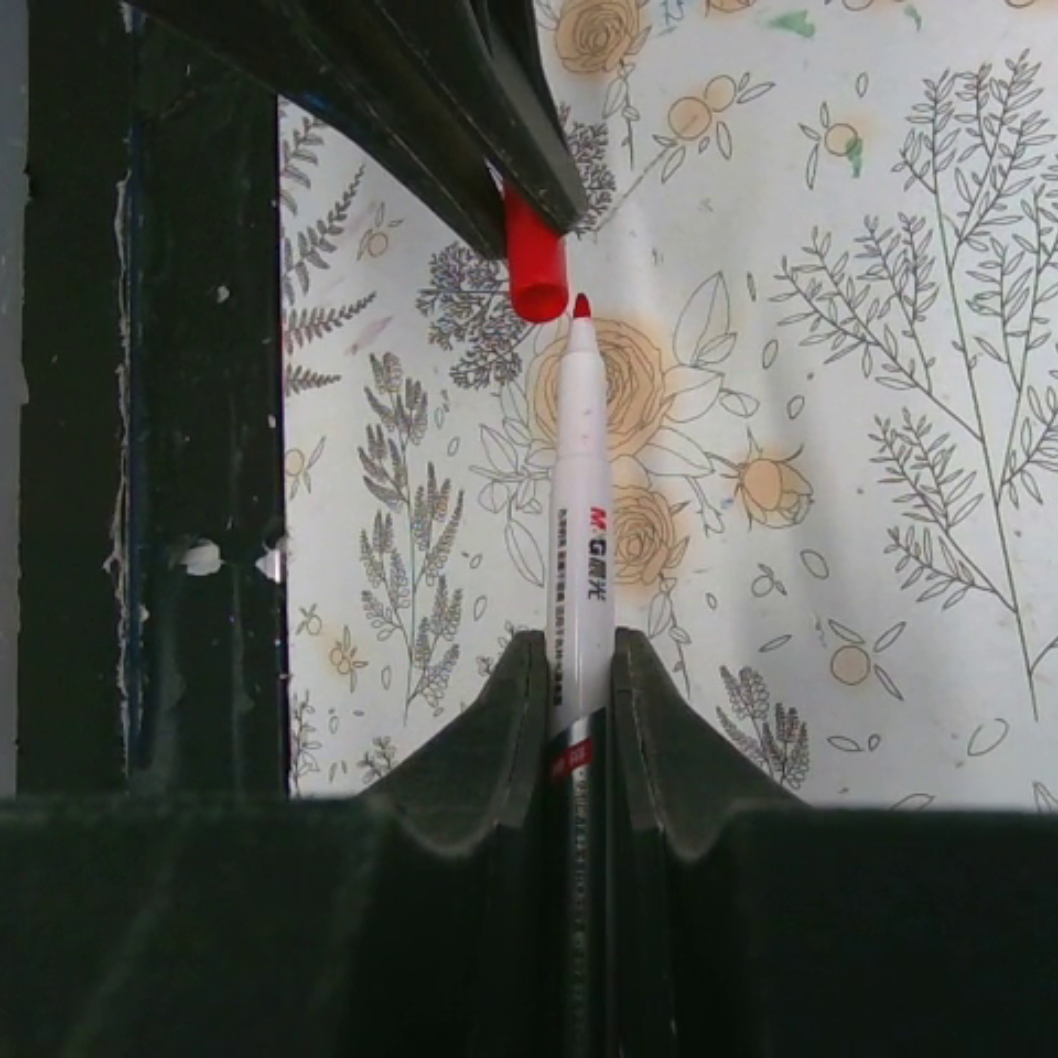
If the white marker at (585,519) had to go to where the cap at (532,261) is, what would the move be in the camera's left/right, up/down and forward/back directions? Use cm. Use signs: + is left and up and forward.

1.0, 4.8, 3.2

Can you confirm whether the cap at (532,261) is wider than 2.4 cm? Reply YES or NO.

NO

